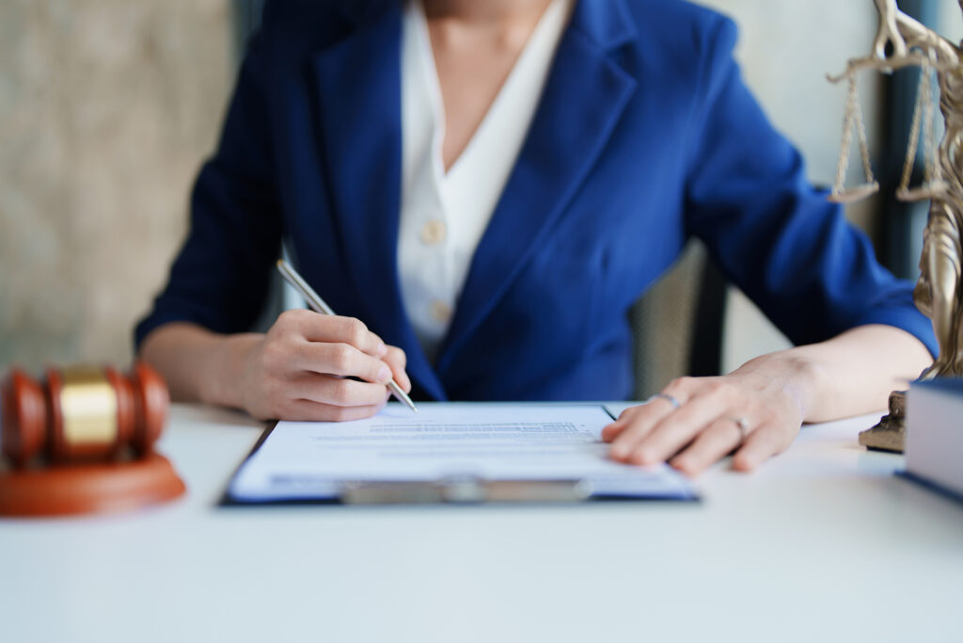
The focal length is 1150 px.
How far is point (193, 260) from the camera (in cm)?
95.6
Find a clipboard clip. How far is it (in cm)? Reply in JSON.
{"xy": [464, 490], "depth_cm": 51.7}
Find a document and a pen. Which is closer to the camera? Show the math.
Document: pixel (448, 453), depth ≈ 56.8 cm
Pen: pixel (327, 312), depth ≈ 68.1 cm
Compare the depths: 56.8 < 68.1
Closer to the camera: document
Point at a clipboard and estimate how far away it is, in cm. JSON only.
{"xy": [458, 483], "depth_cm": 52.3}
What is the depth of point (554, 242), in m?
0.86
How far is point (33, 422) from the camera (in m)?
0.46
